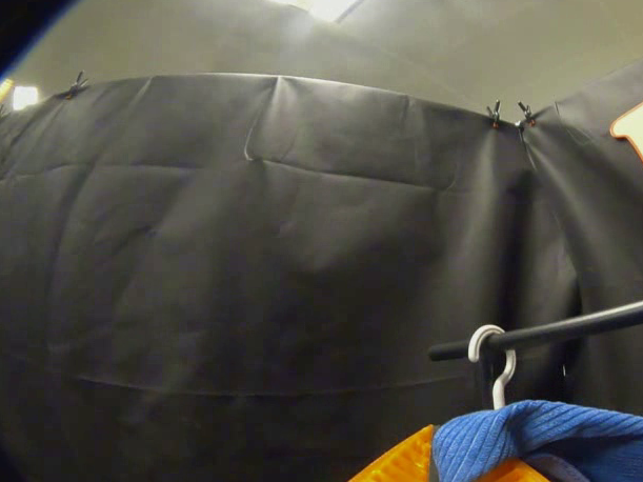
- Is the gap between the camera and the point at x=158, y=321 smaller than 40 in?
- yes
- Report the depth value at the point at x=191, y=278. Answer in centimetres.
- Maybe 44.1 cm.
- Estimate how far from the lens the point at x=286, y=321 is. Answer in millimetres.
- Close to 432 mm.
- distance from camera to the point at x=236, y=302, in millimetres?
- About 434 mm from the camera.
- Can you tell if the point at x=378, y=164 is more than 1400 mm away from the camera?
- no
